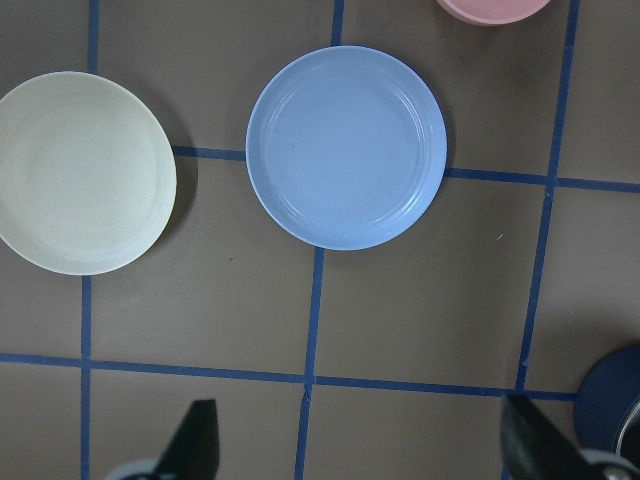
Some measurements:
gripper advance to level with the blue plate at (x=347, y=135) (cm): 33.8
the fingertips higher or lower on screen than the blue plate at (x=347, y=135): lower
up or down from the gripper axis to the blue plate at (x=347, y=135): up
